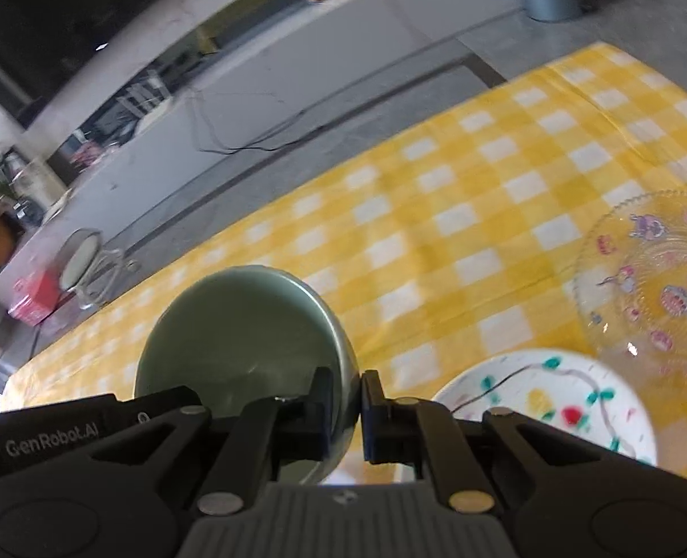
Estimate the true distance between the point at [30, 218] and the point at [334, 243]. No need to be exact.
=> ~2.2 metres
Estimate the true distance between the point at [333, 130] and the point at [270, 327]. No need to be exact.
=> ~1.3 metres
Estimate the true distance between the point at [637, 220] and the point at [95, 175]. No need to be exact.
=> ~1.9 metres
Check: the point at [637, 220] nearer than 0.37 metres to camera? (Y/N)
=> Y
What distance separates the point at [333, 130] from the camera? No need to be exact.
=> It's roughly 1.4 metres from the lens.
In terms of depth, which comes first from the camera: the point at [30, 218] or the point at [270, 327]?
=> The point at [270, 327] is closest.
